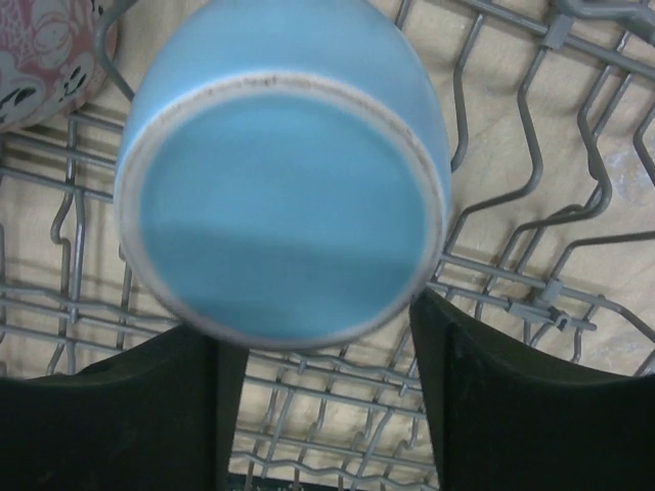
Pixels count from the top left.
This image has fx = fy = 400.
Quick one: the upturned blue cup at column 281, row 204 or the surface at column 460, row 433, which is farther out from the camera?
the surface at column 460, row 433
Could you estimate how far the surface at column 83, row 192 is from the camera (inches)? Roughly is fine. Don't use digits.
seven inches
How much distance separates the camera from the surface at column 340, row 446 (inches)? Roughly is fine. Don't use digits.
ten inches
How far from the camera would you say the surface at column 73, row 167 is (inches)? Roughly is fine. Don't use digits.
seven inches
